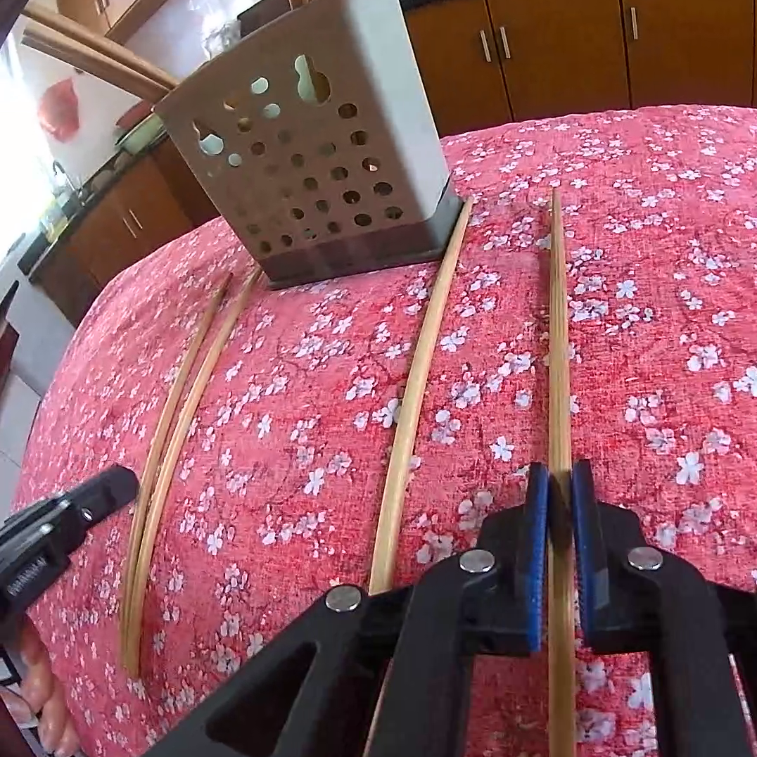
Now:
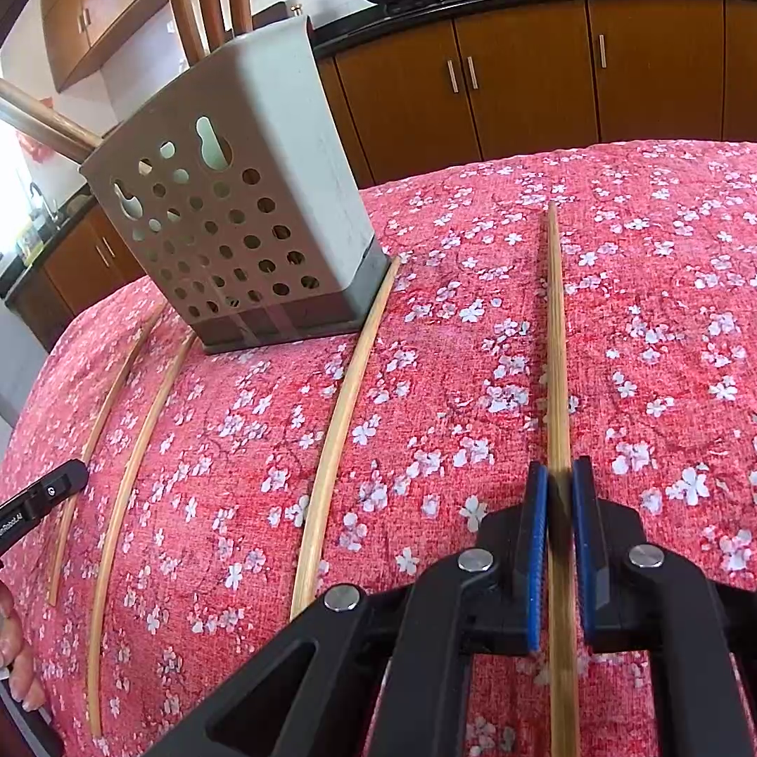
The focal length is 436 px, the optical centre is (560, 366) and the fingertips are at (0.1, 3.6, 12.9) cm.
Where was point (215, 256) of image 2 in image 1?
[298, 188]
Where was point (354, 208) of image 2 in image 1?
[435, 147]
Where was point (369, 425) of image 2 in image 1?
[457, 335]
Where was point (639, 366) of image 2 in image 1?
[702, 286]
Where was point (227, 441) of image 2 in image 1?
[305, 360]
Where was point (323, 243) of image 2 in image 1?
[412, 174]
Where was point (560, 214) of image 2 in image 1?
[619, 164]
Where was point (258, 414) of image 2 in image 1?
[338, 334]
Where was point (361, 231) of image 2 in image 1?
[440, 169]
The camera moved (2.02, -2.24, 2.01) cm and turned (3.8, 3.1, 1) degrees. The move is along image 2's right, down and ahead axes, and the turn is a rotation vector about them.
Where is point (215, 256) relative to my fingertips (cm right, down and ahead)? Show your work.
Match in image 1: (298, 188)
Lens distortion: too large to triangulate
Depth ≈ 14.7 cm
Right of the camera ≈ -15.7 cm
Down from the camera ≈ -5.0 cm
From the fingertips = (right, down, depth) − fingertips = (-15.7, -5.0, 14.7) − (0.1, 3.6, 12.9) = (-15.8, -8.6, 1.8) cm
Would the fingertips close on that exact spot? no
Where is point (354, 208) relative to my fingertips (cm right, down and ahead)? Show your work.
Match in image 1: (435, 147)
Lens distortion: too large to triangulate
Depth ≈ 17.8 cm
Right of the camera ≈ -9.6 cm
Down from the camera ≈ -7.4 cm
From the fingertips = (right, down, depth) − fingertips = (-9.6, -7.4, 17.8) − (0.1, 3.6, 12.9) = (-9.7, -11.0, 4.9) cm
Would the fingertips close on that exact spot? no
